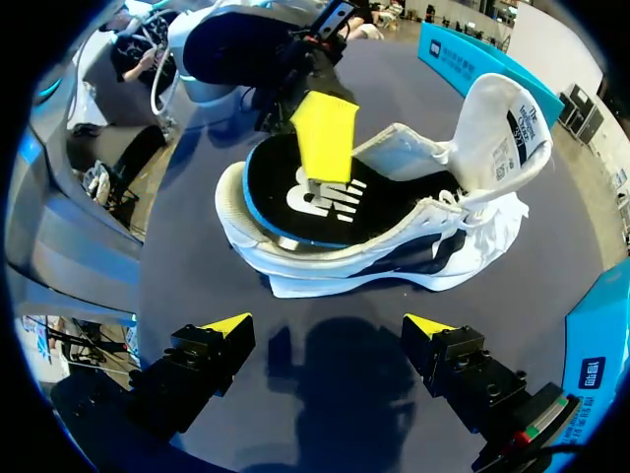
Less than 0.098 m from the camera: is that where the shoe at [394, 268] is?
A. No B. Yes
A
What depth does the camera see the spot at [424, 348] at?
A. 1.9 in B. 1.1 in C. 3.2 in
C
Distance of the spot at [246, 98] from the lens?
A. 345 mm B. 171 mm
A
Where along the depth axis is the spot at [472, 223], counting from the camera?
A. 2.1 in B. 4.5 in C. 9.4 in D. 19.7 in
B
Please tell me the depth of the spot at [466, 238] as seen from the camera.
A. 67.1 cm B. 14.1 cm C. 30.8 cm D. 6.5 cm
B
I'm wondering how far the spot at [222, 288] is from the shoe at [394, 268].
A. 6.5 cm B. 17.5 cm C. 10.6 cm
B
